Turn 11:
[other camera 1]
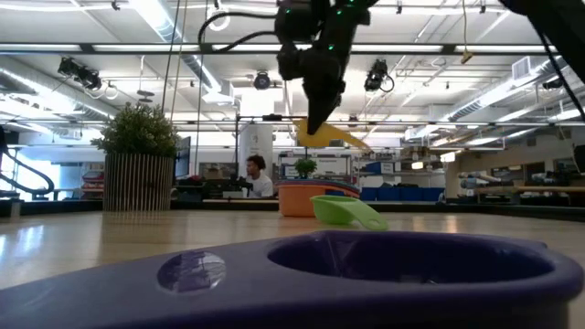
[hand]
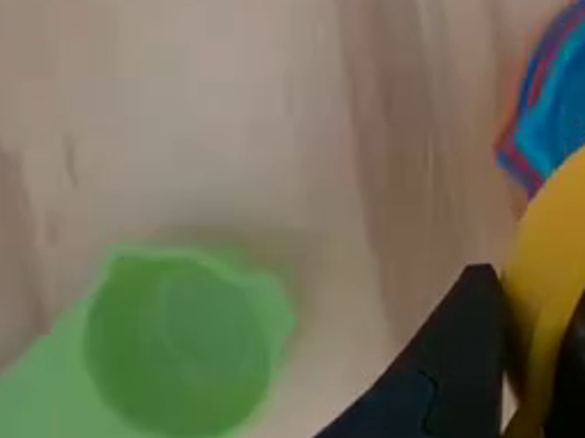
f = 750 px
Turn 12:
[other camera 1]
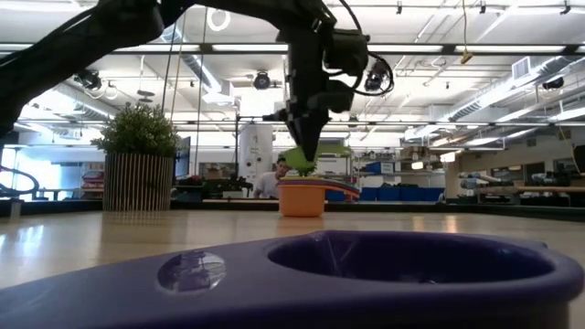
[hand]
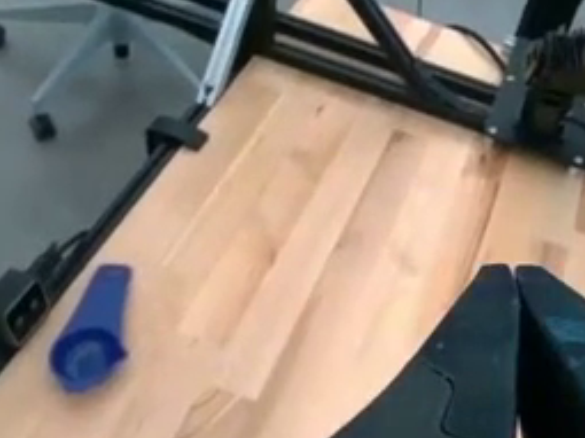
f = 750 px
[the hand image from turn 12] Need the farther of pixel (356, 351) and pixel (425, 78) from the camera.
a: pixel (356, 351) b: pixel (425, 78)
b: pixel (425, 78)
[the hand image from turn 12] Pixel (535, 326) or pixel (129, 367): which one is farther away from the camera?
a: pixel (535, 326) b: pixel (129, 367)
b: pixel (129, 367)
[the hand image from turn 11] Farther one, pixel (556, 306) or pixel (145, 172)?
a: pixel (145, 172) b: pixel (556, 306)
a: pixel (145, 172)
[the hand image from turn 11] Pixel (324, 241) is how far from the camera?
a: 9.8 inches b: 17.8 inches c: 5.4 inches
a: 9.8 inches
